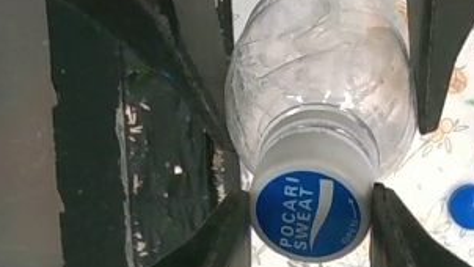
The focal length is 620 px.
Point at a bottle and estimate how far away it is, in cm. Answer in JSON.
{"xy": [320, 107], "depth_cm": 16.2}
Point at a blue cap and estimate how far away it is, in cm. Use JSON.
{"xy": [470, 204], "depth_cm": 41.6}
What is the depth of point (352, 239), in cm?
14.5
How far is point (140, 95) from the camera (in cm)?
46.1
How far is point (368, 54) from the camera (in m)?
0.18
